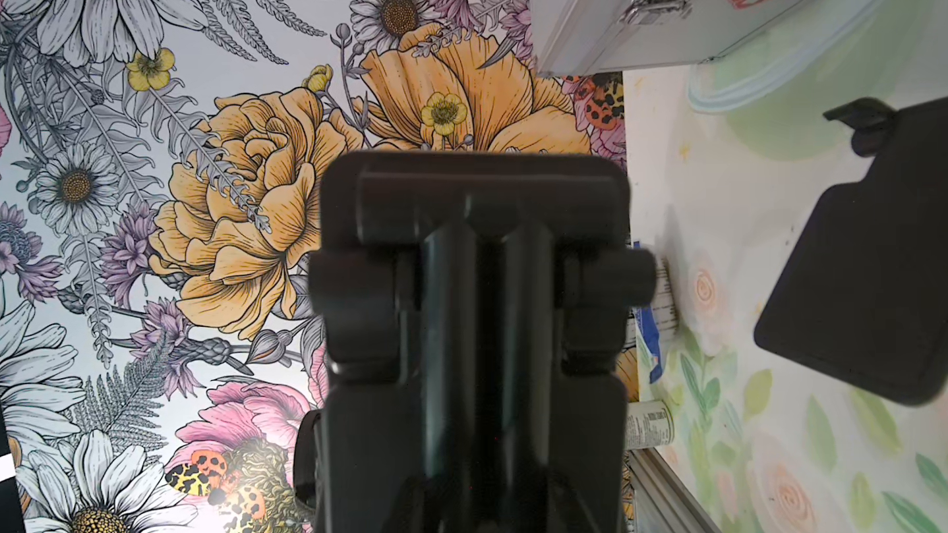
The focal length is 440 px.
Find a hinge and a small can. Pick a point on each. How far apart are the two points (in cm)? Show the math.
Hinge: pixel (655, 6), depth ≈ 25.3 cm
Small can: pixel (651, 431), depth ≈ 54.0 cm
Offset across the image ≈ 36.0 cm
Depth offset = 54.0 - 25.3 = 28.7 cm
Total distance = √(offset across the image² + depth offset²) = √(36.0² + 28.7²) = 46.0 cm
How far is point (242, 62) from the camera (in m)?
0.629
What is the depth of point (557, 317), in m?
0.086
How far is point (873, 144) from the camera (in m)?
0.171
